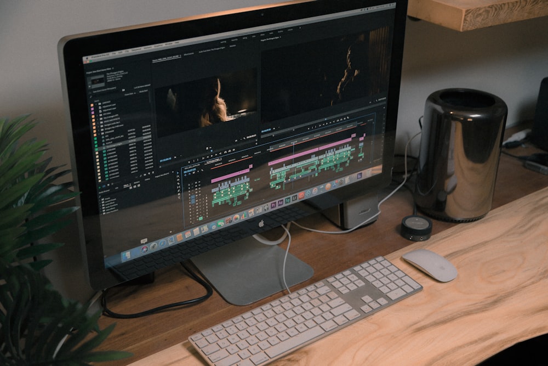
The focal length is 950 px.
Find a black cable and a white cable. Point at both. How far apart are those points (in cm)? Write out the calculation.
Black cable: at (163, 307), depth ≈ 164.2 cm
White cable: at (378, 206), depth ≈ 191.6 cm
Difference in the image plane ≈ 43.5 cm
Depth difference = 191.6 − 164.2 = 27.4 cm
Distance = √(difference in the image plane² + depth difference²) = √(43.5² + 27.4²) = 51.4 cm
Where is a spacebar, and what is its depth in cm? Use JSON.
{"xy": [294, 342], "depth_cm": 154.1}
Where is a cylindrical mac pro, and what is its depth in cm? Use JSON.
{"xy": [459, 153], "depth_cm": 183.4}
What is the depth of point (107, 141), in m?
1.46
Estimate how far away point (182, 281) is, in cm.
171.4
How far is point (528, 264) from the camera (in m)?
1.76
